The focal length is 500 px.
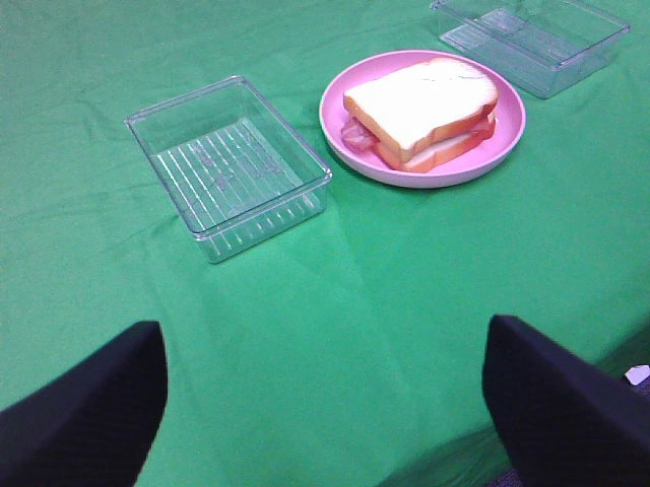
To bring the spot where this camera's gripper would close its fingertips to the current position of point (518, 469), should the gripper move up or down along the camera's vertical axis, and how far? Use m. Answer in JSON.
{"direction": "down", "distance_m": 0.020}

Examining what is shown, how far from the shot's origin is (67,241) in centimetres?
46.9

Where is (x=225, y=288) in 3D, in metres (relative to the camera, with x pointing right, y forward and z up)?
(-0.082, 0.427, -0.057)

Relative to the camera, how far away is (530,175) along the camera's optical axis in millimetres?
495

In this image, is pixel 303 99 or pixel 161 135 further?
pixel 303 99

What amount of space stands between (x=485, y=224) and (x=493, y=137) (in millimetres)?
114

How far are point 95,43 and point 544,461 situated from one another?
0.765 meters

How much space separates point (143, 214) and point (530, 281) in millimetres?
356

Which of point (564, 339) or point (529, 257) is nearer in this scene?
point (564, 339)

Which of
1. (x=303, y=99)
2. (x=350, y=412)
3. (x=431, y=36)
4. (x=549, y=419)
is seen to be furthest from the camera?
(x=431, y=36)

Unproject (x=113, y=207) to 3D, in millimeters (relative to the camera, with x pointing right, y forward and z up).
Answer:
(-206, 494, 14)

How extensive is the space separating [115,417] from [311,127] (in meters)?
0.488

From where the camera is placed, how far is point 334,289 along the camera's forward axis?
420 mm

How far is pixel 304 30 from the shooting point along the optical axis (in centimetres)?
69.7

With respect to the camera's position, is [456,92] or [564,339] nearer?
[564,339]

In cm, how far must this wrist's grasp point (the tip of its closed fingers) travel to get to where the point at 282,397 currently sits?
26.3

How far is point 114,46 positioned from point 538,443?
74.0 cm

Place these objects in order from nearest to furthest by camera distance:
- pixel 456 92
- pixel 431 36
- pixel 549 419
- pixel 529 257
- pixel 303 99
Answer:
pixel 549 419, pixel 529 257, pixel 456 92, pixel 303 99, pixel 431 36

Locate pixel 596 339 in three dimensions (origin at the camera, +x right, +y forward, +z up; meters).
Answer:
(0.209, 0.386, -0.090)

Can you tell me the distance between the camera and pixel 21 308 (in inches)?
16.67

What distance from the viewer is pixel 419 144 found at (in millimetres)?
472

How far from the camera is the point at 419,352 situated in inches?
15.00

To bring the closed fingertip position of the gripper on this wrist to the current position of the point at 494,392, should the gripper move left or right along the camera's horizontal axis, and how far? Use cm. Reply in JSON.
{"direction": "right", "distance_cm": 3.9}

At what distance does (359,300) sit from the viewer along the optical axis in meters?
0.412

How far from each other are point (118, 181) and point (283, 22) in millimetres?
347

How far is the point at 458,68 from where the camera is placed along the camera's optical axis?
20.98 inches

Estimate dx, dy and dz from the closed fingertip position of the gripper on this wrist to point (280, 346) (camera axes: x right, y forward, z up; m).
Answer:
(-0.033, 0.269, -0.066)
